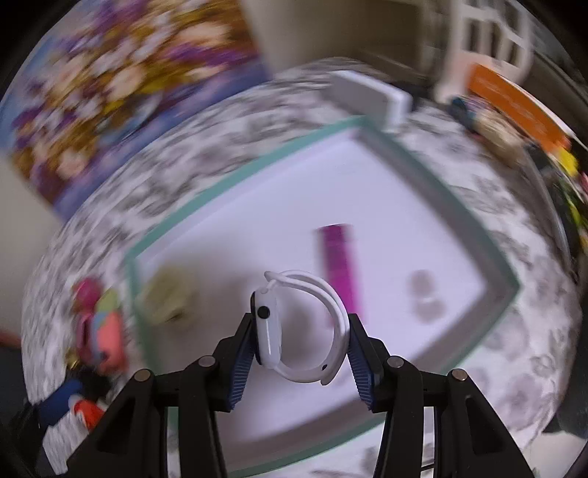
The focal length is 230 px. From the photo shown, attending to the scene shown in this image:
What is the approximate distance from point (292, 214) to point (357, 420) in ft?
0.585

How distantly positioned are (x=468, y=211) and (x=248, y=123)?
0.288 metres

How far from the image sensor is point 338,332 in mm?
102

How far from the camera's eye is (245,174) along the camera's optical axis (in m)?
0.201

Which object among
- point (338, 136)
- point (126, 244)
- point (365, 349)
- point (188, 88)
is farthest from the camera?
point (188, 88)

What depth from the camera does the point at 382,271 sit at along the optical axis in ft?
0.549

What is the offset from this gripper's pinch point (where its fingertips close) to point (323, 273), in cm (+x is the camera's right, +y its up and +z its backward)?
(1.9, 2.5, -4.6)

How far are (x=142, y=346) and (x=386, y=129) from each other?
0.346m

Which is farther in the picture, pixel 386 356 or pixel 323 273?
pixel 323 273

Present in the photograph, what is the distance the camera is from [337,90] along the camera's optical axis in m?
0.244

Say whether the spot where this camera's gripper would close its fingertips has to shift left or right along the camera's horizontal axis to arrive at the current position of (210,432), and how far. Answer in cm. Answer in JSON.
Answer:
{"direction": "left", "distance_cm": 2.4}

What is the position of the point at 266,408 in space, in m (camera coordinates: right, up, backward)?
(-0.024, -0.113, -0.144)

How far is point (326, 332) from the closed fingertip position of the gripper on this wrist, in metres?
0.039

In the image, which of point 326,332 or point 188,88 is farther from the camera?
point 188,88

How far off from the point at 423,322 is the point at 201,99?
0.463m

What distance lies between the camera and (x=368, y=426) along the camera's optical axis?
0.355 feet

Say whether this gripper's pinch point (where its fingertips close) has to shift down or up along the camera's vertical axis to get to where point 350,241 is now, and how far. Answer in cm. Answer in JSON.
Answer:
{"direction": "up", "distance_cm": 5.1}

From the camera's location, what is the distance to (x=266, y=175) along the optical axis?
21.4 centimetres

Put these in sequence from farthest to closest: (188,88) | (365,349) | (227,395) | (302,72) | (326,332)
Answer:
(302,72) → (188,88) → (326,332) → (365,349) → (227,395)

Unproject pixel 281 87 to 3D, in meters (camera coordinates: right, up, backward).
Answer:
(-0.029, 0.294, -0.306)

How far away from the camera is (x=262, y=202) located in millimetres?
211

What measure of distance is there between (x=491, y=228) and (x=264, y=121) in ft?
0.999

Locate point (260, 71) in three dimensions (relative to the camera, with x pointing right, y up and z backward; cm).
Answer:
(-7.0, 34.5, -30.6)

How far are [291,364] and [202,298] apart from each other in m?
0.096

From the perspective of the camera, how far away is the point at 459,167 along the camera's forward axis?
0.634 ft

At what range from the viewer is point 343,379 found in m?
0.143
